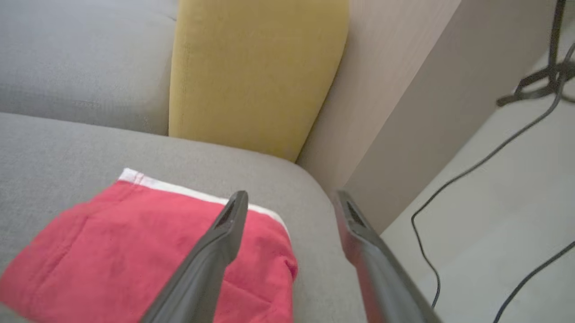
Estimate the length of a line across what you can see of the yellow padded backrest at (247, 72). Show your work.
Physical size: about 30.9 cm
Opposite edges: (171, 64), (332, 82)
Size in the image = sqrt((332 - 171)^2 + (82 - 64)^2) = 162 px
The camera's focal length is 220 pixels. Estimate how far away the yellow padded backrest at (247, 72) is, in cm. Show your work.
Depth = focal length * physical size / size in the image = 220 * 30.9 / 162 = 42.0 cm
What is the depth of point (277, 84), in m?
0.43
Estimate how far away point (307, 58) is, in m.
0.42
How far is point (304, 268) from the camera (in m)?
0.26
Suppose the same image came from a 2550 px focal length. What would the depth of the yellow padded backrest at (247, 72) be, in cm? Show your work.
Depth = focal length * physical size / size in the image = 2550 * 30.9 / 162 = 486.4 cm
